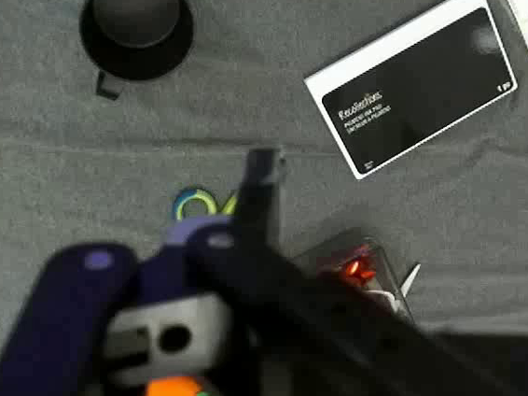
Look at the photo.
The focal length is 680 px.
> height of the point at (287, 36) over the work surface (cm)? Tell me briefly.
The point at (287, 36) is 0.0 cm above the work surface.
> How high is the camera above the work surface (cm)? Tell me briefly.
The camera is 60.5 cm above the work surface.
